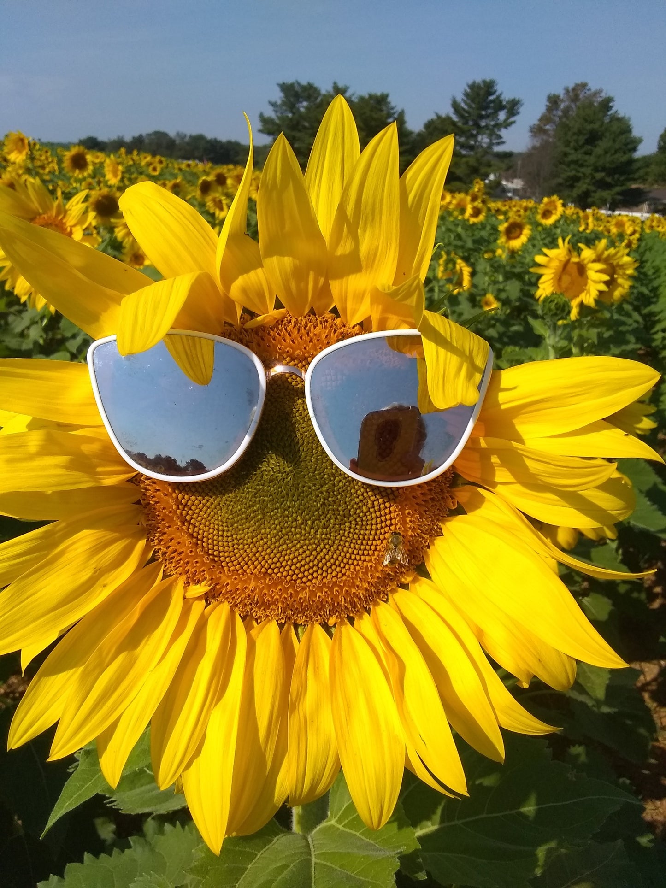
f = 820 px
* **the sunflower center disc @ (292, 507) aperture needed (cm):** 11.8
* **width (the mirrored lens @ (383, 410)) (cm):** 5.5
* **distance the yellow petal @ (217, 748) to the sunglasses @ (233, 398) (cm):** 12.7
